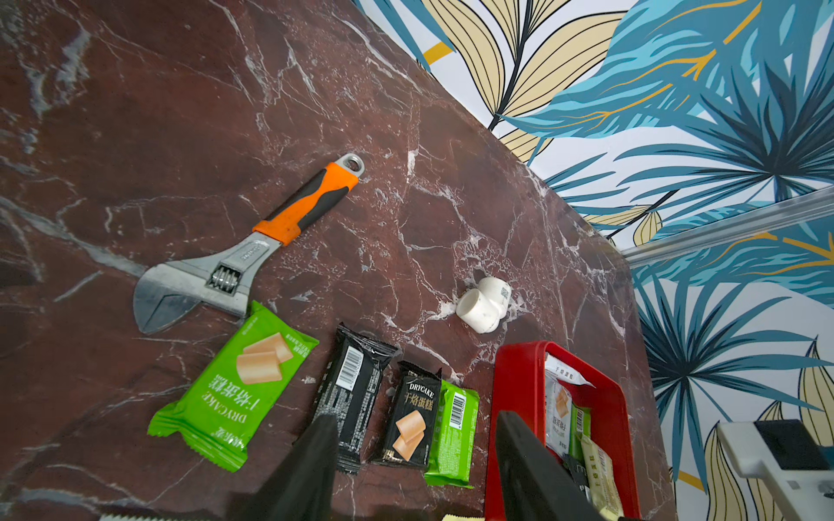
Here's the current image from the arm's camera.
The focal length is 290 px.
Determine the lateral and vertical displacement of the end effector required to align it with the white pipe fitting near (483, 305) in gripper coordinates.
right 7.0 cm, down 8.6 cm
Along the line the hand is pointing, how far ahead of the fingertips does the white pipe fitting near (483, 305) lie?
18.5 cm
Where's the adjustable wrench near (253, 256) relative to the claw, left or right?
left
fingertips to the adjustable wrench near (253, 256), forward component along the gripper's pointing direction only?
12.0 cm
